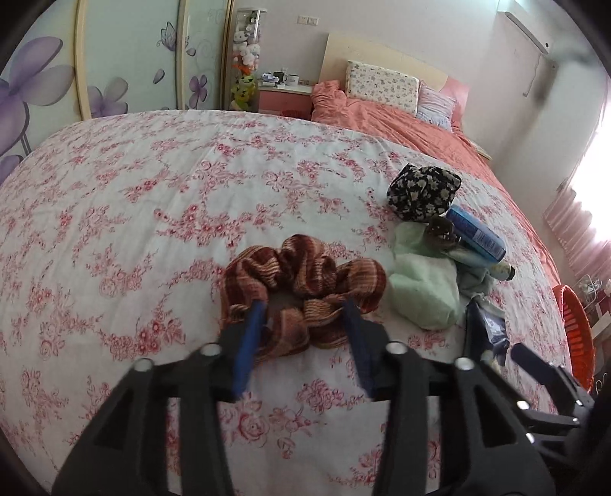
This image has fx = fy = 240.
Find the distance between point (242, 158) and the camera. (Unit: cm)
Its depth is about 25.4 cm.
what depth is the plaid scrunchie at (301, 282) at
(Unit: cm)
13.0 cm, roughly.
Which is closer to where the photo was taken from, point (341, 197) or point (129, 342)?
Point (129, 342) is closest.
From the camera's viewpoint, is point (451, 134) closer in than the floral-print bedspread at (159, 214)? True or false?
false
